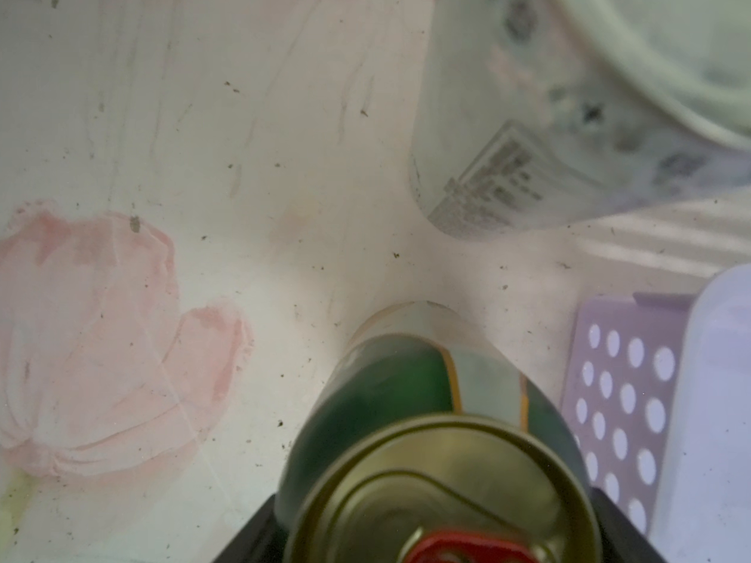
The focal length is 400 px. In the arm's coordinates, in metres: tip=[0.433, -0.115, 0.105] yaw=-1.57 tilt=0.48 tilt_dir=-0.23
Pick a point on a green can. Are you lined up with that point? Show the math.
Green can: pixel (436, 515)
Where the gripper would land: (434, 514)
Offset right in the image ~ -0.003 m
Offset up in the image ~ 0.016 m
Image right, in the arm's axes = (cos(yaw), sin(yaw)) = (cos(-1.57), sin(-1.57)) = (0.001, -1.000)
Image up, in the arm's axes = (-sin(yaw), cos(yaw)) = (1.000, 0.001)
Move = offset right * image right + offset up * image up = -0.003 * (0.001, -1.000) + 0.016 * (1.000, 0.001) = (0.016, 0.003) m
New position = tip + move = (0.433, -0.115) + (0.016, 0.003) = (0.449, -0.112) m
Length of the move = sqrt(0.016**2 + 0.003**2) = 0.016 m
Lined up (within 0.02 m)? 0.016 < 0.02, so yes
